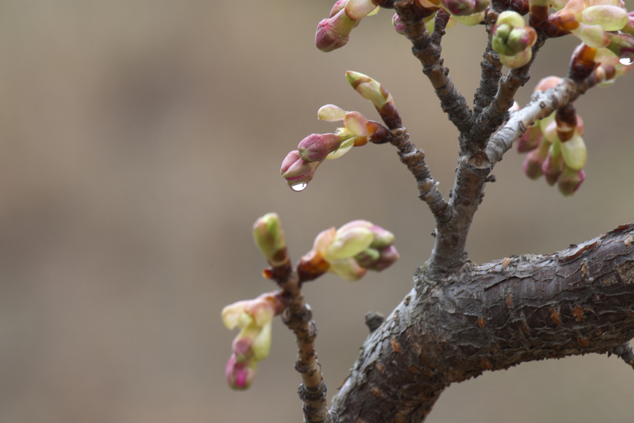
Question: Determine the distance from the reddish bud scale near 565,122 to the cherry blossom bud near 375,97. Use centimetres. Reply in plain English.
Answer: 5 cm or so.

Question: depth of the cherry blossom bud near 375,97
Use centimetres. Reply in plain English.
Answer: Roughly 11 cm.

